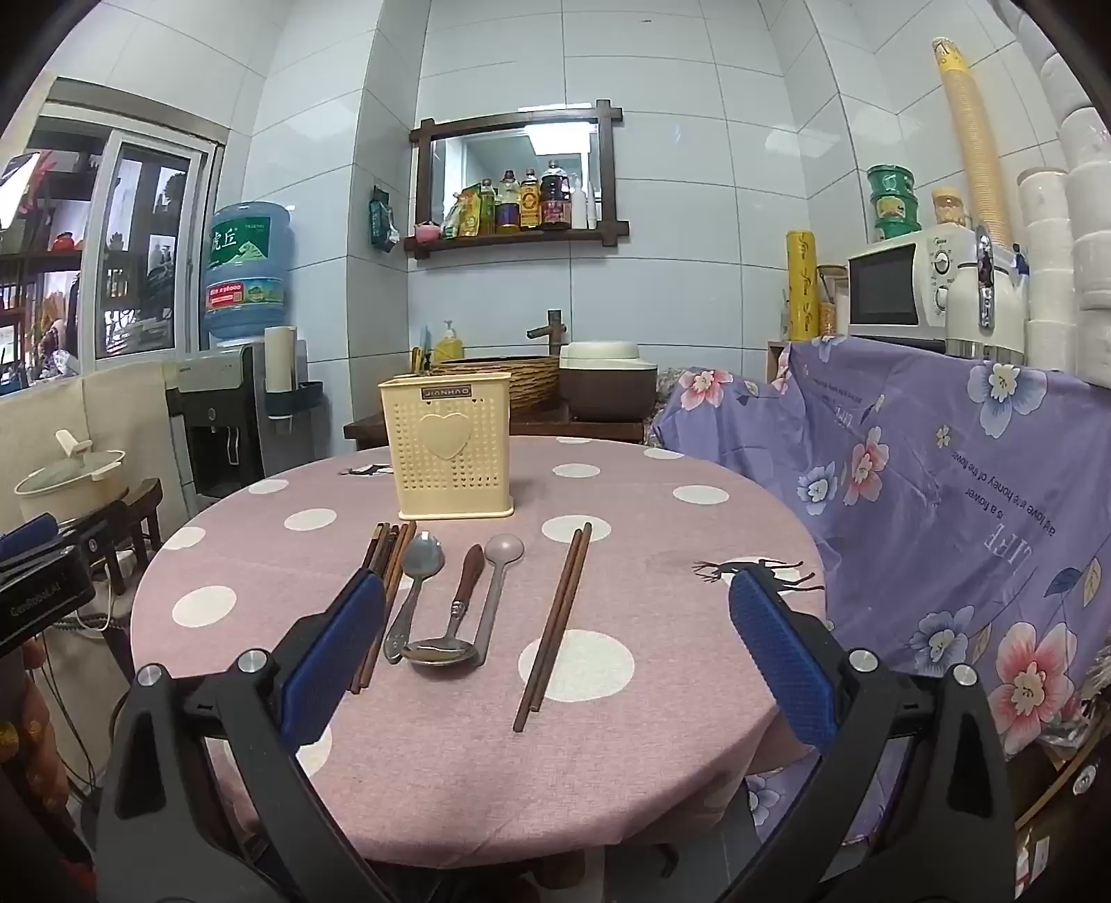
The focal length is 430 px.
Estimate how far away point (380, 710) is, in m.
0.19
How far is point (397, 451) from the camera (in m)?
0.44
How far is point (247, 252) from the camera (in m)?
0.82
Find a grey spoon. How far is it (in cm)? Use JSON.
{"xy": [422, 559], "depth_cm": 34.9}
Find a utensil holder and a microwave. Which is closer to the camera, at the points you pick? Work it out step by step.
Utensil holder: at (445, 424), depth: about 43.8 cm
Microwave: at (900, 280), depth: about 67.0 cm
Depths: 43.8 < 67.0
Closer: utensil holder
